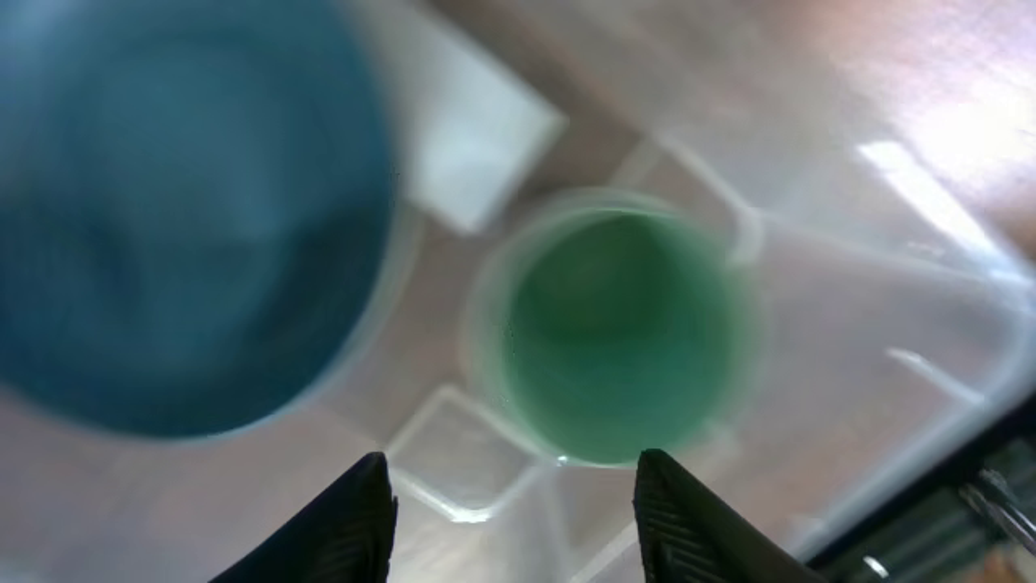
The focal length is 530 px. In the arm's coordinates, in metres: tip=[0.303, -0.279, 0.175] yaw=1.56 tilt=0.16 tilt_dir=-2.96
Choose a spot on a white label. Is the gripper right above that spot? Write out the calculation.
White label: pixel (473, 136)
Spot straight below the gripper: (528, 252)
Offset right in the image ≈ -0.027 m
Offset up in the image ≈ 0.057 m
Image right, in the arm's axes = (cos(yaw), sin(yaw)) = (cos(1.56), sin(1.56)) = (0.011, 1.000)
Image up, in the arm's axes = (-sin(yaw), cos(yaw)) = (-1.000, 0.011)
Move = offset right · image right + offset up · image up = -0.027 · (0.011, 1.000) + 0.057 · (-1.000, 0.011) = (-0.057, -0.026) m
Goal = tip + move = (0.303, -0.279) + (-0.057, -0.026) = (0.246, -0.305) m
Distance to move = √((-0.057)² + (-0.026)²) = 0.063 m
Lined up (within 0.02 m)? 0.063 ≥ 0.02, so no
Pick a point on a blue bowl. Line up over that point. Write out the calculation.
Blue bowl: pixel (180, 212)
Spot straight below the gripper: (528, 252)
Offset right in the image ≈ -0.161 m
Offset up in the image ≈ 0.022 m
Image right, in the arm's axes = (cos(yaw), sin(yaw)) = (cos(1.56), sin(1.56)) = (0.011, 1.000)
Image up, in the arm's axes = (-sin(yaw), cos(yaw)) = (-1.000, 0.011)
Move = offset right · image right + offset up · image up = -0.161 · (0.011, 1.000) + 0.022 · (-1.000, 0.011) = (-0.024, -0.161) m
Goal = tip + move = (0.303, -0.279) + (-0.024, -0.161) = (0.279, -0.440) m
Distance to move = √((-0.024)² + (-0.161)²) = 0.163 m
Lined up to begin with (within 0.02 m)? 0.163 ≥ 0.02, so no
